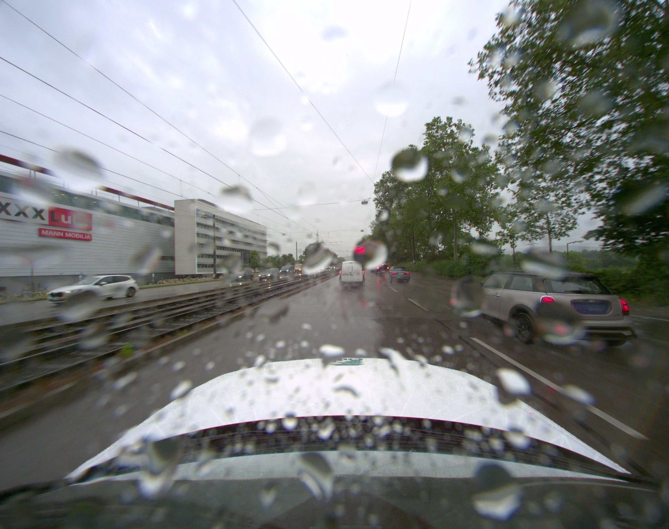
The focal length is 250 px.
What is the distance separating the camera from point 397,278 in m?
21.1

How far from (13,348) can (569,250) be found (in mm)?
11934

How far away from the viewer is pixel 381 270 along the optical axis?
32.9 m

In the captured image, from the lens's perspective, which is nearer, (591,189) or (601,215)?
(601,215)

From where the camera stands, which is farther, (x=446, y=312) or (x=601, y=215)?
(x=601, y=215)

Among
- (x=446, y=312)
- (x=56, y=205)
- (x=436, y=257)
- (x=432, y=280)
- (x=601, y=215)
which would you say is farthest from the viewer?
(x=56, y=205)

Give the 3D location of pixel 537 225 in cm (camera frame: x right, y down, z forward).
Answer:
(1107, -209, 1397)

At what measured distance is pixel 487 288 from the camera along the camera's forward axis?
19.8ft

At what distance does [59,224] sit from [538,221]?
299 feet

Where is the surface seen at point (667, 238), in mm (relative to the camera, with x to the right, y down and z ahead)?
(10444, -770, 7953)

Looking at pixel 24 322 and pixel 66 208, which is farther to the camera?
pixel 66 208

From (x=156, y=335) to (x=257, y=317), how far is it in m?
2.88

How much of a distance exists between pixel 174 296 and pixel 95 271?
7738 cm

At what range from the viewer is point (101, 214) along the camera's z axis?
6993 centimetres

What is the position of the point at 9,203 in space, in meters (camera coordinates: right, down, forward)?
(-68.08, -12.08, 51.64)

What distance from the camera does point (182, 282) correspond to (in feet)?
137

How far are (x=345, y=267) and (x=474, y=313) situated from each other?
9.87 metres

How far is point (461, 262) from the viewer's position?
2502cm

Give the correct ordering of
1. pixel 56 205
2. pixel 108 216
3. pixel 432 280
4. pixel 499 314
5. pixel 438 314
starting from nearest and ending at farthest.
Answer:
pixel 499 314 < pixel 438 314 < pixel 432 280 < pixel 56 205 < pixel 108 216

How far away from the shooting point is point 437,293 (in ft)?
44.1

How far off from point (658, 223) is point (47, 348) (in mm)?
17523

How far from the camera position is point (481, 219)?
89.8 feet

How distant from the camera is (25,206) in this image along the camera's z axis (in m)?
54.2
